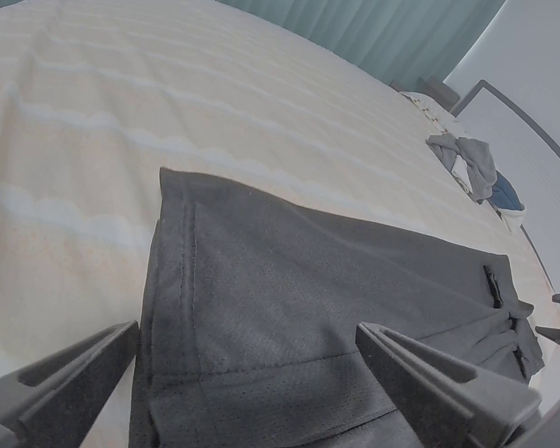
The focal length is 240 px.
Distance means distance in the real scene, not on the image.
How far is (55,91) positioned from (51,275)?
0.154m

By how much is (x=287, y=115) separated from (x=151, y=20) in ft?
1.081

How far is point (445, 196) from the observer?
403 mm

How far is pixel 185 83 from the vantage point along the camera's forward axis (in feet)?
0.655

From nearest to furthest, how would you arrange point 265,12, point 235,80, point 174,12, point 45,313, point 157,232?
point 45,313
point 157,232
point 235,80
point 174,12
point 265,12

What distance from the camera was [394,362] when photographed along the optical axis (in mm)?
71

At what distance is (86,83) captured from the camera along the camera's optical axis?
5.35 inches

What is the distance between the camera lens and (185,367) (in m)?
0.078

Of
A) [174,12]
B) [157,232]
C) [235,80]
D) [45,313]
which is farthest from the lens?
[174,12]

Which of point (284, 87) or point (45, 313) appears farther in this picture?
point (284, 87)

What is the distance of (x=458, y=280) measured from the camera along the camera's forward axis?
0.230m

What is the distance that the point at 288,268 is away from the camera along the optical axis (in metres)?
0.126

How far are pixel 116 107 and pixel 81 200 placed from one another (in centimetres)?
9.2

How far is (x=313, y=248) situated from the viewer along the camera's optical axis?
14.4 cm

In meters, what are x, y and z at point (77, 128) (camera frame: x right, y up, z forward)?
(-0.128, 0.062, 0.111)

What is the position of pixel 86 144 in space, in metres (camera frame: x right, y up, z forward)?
(-0.116, 0.049, 0.109)

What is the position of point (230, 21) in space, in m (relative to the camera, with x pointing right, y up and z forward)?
(-0.120, 0.565, 0.515)

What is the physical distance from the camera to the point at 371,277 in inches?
6.12

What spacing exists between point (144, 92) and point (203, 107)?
54 millimetres

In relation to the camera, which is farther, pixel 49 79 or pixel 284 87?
pixel 284 87

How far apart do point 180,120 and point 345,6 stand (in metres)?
1.553

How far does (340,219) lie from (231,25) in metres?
0.610

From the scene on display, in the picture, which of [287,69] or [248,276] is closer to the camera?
[248,276]
